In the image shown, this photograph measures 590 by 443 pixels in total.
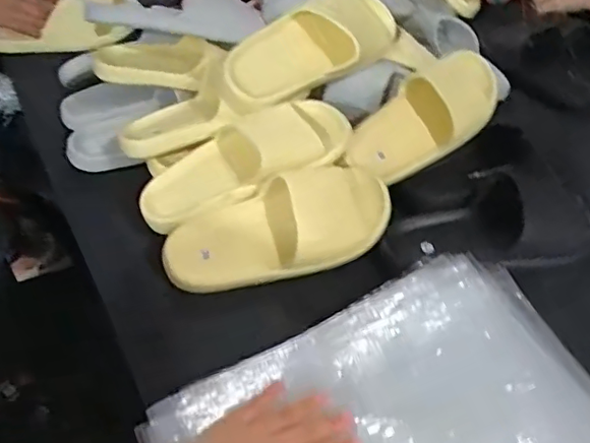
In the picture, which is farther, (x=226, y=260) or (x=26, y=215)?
(x=26, y=215)

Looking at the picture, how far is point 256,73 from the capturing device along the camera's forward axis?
721 millimetres

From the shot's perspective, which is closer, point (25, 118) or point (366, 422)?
point (366, 422)

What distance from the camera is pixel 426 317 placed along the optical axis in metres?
0.552

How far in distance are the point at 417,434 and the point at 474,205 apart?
0.290 meters

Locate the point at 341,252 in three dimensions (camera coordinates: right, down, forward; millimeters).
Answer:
(50, 33, 633)

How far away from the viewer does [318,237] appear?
2.032 ft

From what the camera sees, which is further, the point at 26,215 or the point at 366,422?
the point at 26,215

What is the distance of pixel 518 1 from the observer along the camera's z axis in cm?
104.5

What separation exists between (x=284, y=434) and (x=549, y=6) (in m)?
0.849

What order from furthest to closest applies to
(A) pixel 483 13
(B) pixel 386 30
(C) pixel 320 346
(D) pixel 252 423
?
(A) pixel 483 13 > (B) pixel 386 30 > (C) pixel 320 346 > (D) pixel 252 423

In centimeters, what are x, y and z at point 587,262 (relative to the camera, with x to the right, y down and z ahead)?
(32.5, 4.6, 65.7)

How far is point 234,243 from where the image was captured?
64.3cm

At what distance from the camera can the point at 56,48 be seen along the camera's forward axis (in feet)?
3.416

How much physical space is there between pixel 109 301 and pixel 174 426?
29.2 cm

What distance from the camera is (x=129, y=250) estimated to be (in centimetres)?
70.2

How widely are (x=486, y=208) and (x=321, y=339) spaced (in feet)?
0.835

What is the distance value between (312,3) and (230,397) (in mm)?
525

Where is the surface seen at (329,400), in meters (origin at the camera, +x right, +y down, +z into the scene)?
(0.029, 0.155, 0.509)

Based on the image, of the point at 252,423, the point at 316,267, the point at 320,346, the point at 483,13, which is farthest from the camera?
the point at 483,13

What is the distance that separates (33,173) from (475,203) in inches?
30.18

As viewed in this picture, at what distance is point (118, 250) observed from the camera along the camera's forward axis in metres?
0.708

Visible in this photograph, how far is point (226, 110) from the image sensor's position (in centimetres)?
71.8
